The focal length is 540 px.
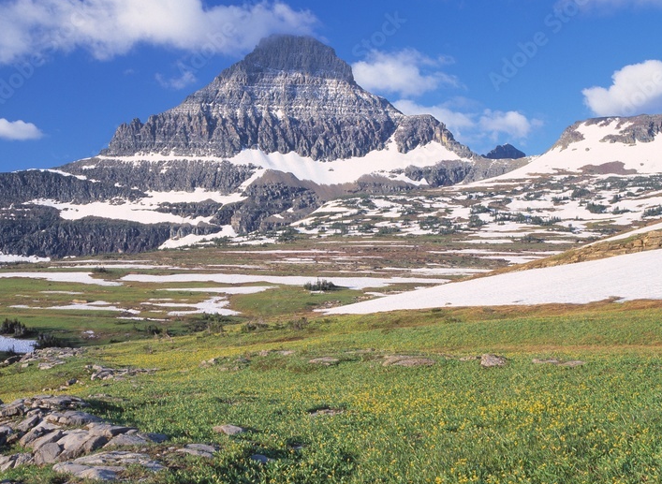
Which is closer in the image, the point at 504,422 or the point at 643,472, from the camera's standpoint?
the point at 643,472

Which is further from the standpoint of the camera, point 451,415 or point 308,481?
point 451,415

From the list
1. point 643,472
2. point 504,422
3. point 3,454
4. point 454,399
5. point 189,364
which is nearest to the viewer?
point 643,472

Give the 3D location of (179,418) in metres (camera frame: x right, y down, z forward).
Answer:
(-6.40, 7.47, 22.07)

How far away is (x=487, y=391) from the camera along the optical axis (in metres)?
24.4

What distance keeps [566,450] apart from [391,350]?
27.2 metres

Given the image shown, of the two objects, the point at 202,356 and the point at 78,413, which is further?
the point at 202,356

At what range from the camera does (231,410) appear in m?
23.7

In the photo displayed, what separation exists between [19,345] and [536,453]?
76.7 metres

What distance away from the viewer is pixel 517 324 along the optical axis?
48527 millimetres

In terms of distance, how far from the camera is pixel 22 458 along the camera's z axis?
15.4 meters

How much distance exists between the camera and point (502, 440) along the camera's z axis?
16425mm

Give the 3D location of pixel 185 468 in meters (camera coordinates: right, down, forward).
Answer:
(-3.86, 6.03, 13.93)

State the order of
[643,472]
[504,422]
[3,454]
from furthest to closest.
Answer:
1. [504,422]
2. [3,454]
3. [643,472]

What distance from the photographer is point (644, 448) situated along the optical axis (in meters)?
14.6

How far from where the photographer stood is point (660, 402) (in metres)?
19.5

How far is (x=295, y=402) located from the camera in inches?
999

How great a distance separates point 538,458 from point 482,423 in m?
4.22

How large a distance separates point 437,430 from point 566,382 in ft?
30.2

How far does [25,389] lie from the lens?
1558 inches

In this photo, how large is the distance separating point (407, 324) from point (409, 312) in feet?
32.1

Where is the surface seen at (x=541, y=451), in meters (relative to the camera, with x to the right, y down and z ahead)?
(5.73, 5.77, 15.22)

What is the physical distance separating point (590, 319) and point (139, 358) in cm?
4226
